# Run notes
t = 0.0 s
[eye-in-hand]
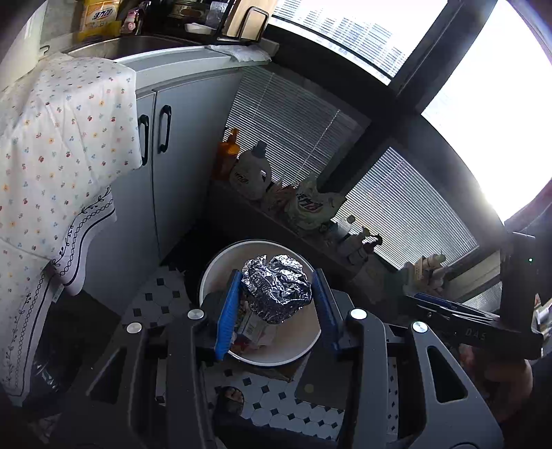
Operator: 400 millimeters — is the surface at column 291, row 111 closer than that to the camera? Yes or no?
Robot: No.
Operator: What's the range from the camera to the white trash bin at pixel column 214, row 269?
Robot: About 370 millimeters.
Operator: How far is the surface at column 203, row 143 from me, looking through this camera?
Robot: About 611 millimeters.
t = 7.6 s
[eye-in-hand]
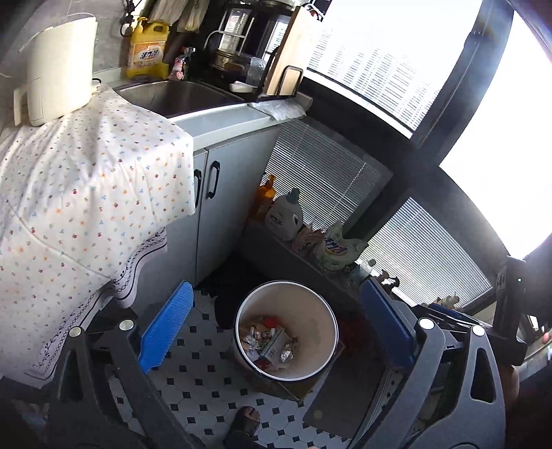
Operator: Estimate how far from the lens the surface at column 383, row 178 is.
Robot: About 717 millimeters.
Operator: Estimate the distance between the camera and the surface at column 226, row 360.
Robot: About 875 millimeters.
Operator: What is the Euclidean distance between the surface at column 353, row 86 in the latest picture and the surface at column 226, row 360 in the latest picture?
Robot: About 1322 millimeters.
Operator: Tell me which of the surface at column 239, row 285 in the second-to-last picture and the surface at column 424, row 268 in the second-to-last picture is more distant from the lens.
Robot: The surface at column 424, row 268 in the second-to-last picture.
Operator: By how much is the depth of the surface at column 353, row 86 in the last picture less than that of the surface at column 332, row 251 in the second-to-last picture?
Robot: 305 millimeters.
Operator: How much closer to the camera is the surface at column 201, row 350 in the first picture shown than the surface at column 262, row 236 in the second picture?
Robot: 972 millimeters.
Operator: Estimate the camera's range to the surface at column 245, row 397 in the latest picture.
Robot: About 768 millimeters.
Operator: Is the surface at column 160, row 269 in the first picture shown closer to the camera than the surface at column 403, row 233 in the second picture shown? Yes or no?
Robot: No.
